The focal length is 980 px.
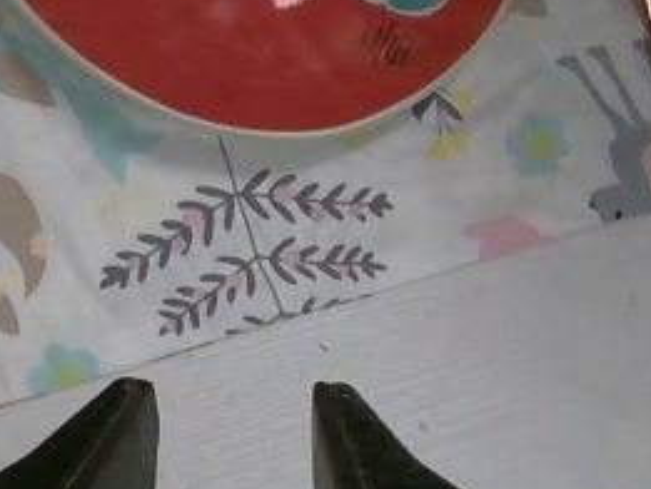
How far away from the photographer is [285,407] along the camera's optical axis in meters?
0.35

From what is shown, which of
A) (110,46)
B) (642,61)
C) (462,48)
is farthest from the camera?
(642,61)

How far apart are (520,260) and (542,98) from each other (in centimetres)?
6.7

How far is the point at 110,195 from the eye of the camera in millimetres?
345

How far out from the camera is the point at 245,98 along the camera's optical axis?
343 mm

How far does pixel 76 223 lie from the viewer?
34.0 centimetres

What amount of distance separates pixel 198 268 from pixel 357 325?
0.06 m

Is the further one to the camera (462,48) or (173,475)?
(462,48)

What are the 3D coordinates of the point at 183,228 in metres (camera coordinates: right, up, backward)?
(-0.052, 0.006, -0.352)

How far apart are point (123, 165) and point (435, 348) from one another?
0.445 feet

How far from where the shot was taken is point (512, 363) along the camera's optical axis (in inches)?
15.13

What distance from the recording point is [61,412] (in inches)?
13.03

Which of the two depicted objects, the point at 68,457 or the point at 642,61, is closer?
the point at 68,457

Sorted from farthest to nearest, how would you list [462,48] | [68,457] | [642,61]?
[642,61]
[462,48]
[68,457]

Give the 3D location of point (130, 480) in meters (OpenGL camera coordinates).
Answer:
(-0.026, -0.032, -0.129)

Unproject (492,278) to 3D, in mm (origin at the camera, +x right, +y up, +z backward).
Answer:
(65, -13, -386)

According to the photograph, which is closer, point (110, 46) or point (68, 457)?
point (68, 457)

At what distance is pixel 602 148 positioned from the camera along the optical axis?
0.41 m

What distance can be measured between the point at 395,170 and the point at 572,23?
3.98 inches

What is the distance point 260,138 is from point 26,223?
9.1 centimetres

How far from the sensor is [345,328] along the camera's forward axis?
0.37 metres

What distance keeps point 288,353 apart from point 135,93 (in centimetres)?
10.8

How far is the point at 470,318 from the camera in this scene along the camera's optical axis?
15.01 inches
